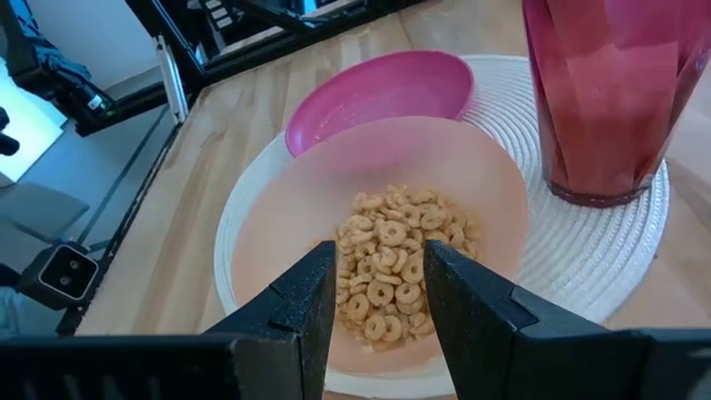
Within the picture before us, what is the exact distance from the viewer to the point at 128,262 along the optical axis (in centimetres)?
37.4

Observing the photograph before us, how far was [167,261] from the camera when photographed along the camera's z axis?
352 millimetres

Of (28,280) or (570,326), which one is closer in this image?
(570,326)

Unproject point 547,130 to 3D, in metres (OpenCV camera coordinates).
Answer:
(0.116, -0.043, 0.219)

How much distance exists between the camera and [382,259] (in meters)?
0.22

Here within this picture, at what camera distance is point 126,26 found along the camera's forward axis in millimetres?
3138

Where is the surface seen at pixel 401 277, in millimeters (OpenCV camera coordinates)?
(28, 45, 219)

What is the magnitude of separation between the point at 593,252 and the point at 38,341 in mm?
250

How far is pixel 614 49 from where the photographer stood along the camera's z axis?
0.15 metres

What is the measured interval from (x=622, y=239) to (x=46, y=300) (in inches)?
17.91

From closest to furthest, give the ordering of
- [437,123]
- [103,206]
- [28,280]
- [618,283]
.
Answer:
[618,283]
[437,123]
[28,280]
[103,206]

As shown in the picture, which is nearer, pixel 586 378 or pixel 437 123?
pixel 586 378

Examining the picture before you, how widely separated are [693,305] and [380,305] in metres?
0.16

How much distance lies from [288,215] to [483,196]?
0.14 meters

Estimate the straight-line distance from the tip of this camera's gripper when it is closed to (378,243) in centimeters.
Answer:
12.7

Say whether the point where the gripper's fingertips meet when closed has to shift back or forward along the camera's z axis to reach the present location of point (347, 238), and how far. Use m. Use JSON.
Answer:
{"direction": "forward", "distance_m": 0.135}

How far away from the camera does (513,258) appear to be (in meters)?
0.16

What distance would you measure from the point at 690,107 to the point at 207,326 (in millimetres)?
395

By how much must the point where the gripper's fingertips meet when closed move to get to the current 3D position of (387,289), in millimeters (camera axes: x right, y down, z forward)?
(9, 34, 108)

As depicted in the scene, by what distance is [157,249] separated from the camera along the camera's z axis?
0.37m

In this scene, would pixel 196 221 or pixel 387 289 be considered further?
pixel 196 221

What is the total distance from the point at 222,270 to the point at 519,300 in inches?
11.26

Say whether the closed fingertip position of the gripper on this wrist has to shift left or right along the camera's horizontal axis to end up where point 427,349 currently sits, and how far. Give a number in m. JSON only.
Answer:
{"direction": "right", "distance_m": 0.029}

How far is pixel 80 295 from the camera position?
0.34 metres

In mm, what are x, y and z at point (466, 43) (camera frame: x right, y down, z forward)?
(136, -193, 446)

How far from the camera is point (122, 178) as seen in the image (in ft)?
7.38

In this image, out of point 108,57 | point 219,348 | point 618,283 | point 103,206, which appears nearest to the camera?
point 219,348
